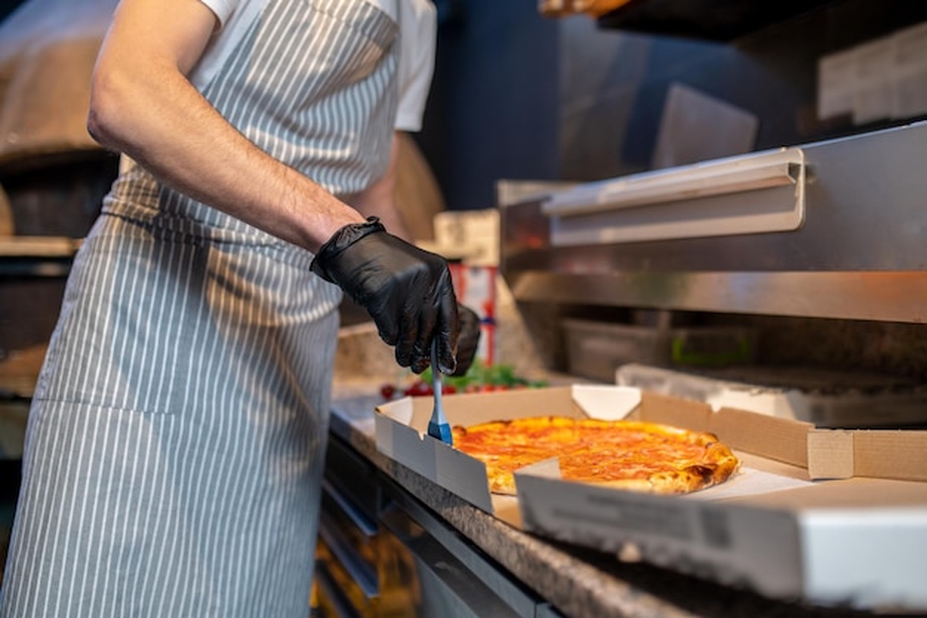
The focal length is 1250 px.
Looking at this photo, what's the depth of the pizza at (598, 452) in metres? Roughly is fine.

1.3

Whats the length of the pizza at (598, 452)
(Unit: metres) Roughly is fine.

0.3

